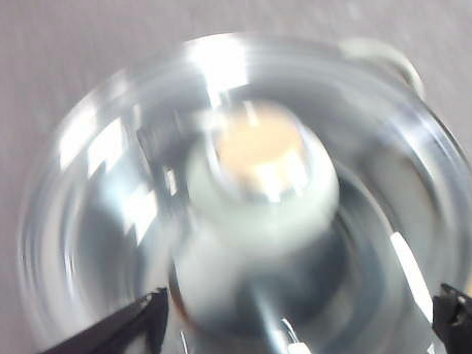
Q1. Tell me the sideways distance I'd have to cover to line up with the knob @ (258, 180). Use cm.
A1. Something like 1.8 cm to the left.

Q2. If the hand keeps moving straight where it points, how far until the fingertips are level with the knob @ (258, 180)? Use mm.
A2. 70 mm along the approach axis.

